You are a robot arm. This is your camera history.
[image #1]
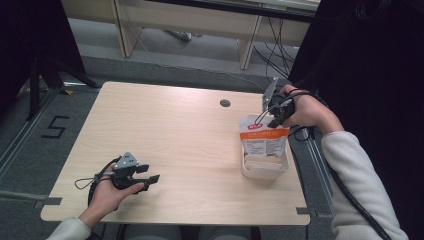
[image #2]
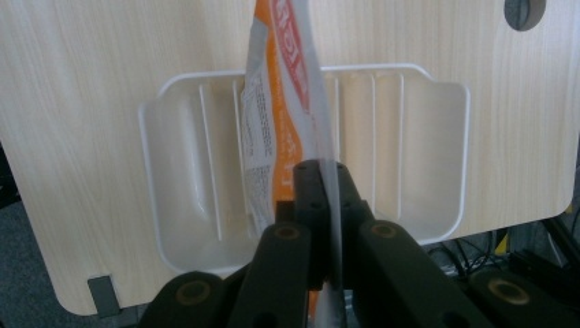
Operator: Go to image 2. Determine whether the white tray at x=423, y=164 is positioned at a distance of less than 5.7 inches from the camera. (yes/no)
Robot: No
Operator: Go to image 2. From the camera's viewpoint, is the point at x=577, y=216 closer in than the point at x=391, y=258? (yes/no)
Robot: No
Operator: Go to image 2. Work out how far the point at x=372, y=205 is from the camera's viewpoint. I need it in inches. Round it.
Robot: Approx. 12 inches
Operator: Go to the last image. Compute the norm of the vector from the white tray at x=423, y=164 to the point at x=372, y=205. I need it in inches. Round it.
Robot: Approx. 3 inches
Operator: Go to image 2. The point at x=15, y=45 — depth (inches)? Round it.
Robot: Approx. 9 inches
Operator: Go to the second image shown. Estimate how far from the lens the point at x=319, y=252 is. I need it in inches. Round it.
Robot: Approx. 3 inches
